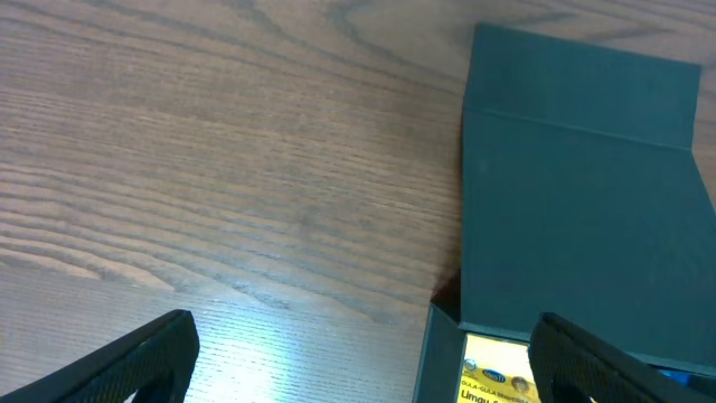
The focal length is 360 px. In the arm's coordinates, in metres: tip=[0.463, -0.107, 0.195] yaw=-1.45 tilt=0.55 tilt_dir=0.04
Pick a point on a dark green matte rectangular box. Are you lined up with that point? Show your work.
Dark green matte rectangular box: pixel (590, 218)
Spot straight below the gripper: (346, 266)
Gap right in the picture: about 0.178 m
Gap up in the picture: about 0.040 m
Picture right, in the arm's axes = (cos(yaw), sin(yaw)) = (cos(-1.45), sin(-1.45)) = (0.121, -0.993)
Picture up, in the arm's axes = (-sin(yaw), cos(yaw)) = (0.993, 0.121)
Move = gap right * picture right + gap up * picture up = 0.178 * (0.121, -0.993) + 0.040 * (0.993, 0.121) = (0.061, -0.172) m
New position = tip + move = (0.463, -0.107) + (0.061, -0.172) = (0.524, -0.279) m
Length of the move = sqrt(0.061^2 + (-0.172)^2) = 0.182 m
Lined up (within 0.02 m)? 0.182 >= 0.02, so no
